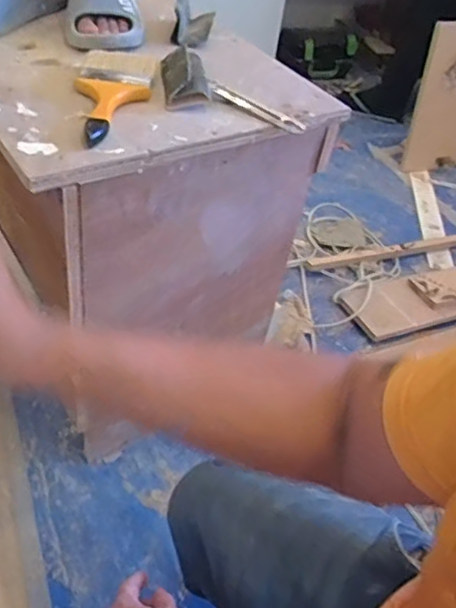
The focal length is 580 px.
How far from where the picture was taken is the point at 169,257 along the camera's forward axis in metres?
0.75

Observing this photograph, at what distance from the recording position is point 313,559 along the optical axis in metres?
0.59

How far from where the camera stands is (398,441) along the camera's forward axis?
1.118ft

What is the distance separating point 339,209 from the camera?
1.70 m

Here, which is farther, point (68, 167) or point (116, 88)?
point (116, 88)

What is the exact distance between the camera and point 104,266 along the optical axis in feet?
2.28

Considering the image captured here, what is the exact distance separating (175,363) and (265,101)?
1.595 feet

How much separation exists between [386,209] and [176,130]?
1.18 meters

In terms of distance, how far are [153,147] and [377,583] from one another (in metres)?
0.50

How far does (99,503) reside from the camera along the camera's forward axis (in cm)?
94.2

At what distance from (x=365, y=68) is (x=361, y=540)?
8.022 feet

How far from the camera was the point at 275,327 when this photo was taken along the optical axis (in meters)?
1.24

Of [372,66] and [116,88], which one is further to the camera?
[372,66]

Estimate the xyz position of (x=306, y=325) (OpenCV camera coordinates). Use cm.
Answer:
(17.3, 4.8, 129.3)

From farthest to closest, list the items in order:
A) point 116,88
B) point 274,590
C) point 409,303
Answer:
point 409,303 → point 116,88 → point 274,590

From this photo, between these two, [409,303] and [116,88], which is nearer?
[116,88]

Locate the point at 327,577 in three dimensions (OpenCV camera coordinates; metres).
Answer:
(0.098, 0.270, 0.582)

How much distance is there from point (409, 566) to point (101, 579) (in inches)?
19.47

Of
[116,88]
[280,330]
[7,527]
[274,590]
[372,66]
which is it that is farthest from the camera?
[372,66]

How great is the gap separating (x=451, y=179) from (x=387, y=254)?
0.60 metres

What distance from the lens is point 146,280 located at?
74.9cm

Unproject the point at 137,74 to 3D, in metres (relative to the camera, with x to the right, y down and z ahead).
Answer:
(-0.117, -0.297, 0.741)

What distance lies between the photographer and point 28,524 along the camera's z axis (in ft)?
2.96
